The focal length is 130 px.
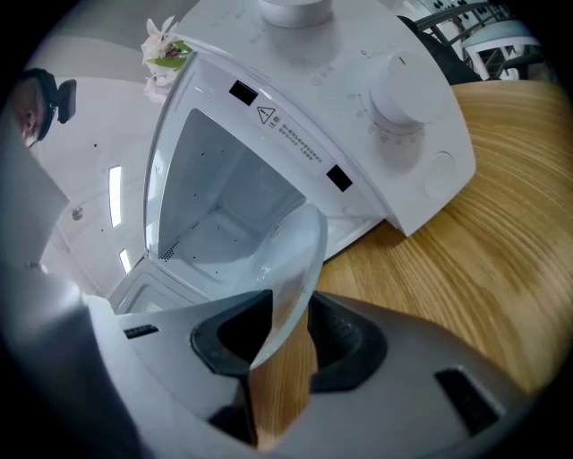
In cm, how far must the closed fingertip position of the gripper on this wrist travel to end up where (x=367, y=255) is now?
9.7

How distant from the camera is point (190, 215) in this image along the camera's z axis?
27.4cm

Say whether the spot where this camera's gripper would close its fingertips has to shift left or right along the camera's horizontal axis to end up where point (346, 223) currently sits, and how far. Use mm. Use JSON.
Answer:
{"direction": "right", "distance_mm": 63}

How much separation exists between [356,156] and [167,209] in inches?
8.93

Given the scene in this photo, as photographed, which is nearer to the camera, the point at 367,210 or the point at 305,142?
the point at 305,142

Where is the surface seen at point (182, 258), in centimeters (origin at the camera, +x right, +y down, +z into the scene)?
(-23.0, 7.1, 24.0)

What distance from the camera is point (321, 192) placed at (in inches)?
4.40

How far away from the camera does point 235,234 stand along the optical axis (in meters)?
0.400

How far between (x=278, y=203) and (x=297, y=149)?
29.5 centimetres

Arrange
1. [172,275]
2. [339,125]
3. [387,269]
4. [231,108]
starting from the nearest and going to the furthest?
1. [339,125]
2. [231,108]
3. [387,269]
4. [172,275]

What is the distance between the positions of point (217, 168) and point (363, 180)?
29.2 centimetres

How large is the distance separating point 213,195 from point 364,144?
14.98 inches

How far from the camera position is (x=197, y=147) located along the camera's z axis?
130mm

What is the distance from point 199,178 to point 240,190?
14.4 cm

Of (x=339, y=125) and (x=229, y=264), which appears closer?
(x=339, y=125)

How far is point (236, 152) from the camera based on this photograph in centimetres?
28.5

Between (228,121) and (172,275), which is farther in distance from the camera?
(172,275)

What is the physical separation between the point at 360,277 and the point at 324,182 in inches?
3.98

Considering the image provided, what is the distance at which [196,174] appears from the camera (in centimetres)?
21.1

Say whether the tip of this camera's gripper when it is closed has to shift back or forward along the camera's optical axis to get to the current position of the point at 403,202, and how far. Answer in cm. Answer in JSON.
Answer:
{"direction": "back", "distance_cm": 3.2}

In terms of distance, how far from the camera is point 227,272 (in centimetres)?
30.5

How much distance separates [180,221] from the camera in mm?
240

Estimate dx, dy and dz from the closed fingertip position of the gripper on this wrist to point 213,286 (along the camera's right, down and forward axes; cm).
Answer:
(-15.9, 8.0, 15.1)

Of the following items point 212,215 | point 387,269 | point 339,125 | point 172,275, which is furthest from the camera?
point 212,215

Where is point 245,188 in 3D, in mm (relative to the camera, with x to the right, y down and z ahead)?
(-124, -105, 365)

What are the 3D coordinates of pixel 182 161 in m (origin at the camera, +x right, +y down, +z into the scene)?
(-0.120, -0.072, 0.120)

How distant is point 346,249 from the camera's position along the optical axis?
0.161 metres
